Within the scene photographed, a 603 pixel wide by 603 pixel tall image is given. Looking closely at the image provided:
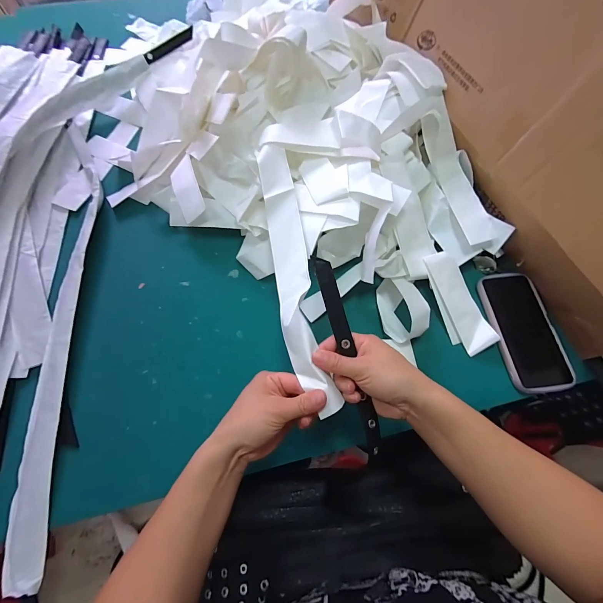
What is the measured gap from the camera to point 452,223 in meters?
0.470

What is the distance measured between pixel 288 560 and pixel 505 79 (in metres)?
0.690

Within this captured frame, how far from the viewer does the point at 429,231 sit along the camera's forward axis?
18.72 inches

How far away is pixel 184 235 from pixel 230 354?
8.72 inches

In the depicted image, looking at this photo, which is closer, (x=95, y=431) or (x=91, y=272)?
(x=95, y=431)

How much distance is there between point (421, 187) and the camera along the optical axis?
19.11 inches

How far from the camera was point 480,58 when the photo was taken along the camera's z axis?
1.445 feet

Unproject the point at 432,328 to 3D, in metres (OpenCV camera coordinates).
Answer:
(0.189, 0.039, 0.442)

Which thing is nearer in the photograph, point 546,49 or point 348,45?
point 546,49

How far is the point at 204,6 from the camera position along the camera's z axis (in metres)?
0.768

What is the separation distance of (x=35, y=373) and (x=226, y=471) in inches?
12.13

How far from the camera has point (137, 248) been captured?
49.1cm

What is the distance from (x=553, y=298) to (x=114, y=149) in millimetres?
793

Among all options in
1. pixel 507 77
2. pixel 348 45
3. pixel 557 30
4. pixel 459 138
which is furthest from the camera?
pixel 348 45

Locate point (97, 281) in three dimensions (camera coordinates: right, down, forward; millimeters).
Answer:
(-301, -30, 455)

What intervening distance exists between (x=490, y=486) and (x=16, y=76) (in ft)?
3.300

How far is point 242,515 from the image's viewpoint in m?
0.416

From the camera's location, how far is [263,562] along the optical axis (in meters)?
0.390

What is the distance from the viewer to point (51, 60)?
687 millimetres

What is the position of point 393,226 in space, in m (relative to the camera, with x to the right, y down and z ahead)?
(0.134, -0.110, 0.450)

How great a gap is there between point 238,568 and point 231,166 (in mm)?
563

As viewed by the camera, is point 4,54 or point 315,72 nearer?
point 315,72

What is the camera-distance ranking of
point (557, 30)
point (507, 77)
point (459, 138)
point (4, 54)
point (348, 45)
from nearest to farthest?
point (557, 30) → point (507, 77) → point (459, 138) → point (348, 45) → point (4, 54)
